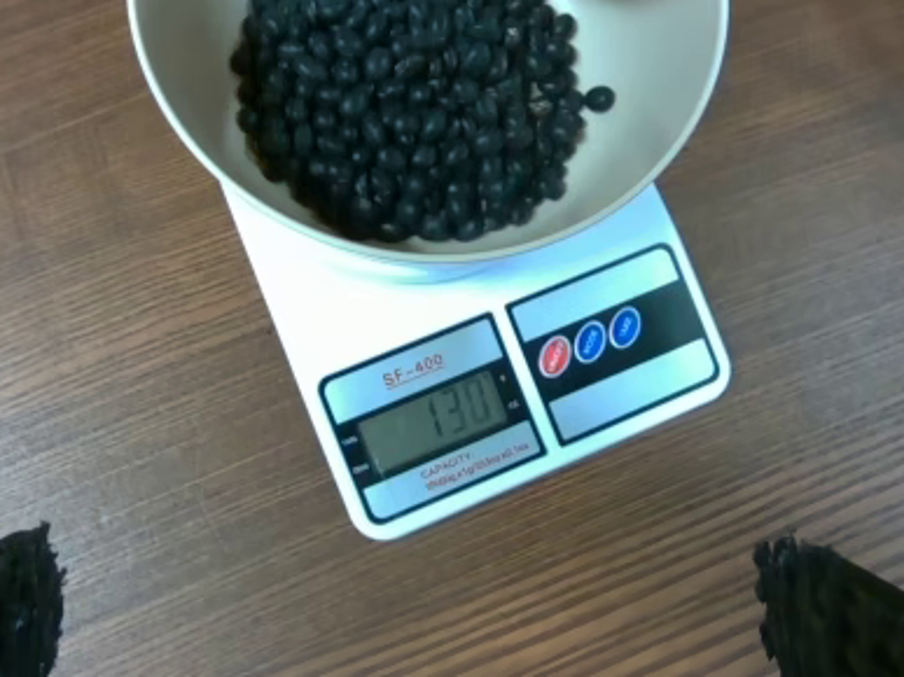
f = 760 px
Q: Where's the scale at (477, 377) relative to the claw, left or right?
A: Right.
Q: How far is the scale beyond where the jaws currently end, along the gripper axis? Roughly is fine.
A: About 6 inches.
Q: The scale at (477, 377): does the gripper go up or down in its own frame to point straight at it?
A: Down.
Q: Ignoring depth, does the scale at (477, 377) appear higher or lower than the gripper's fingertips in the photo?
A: Higher.
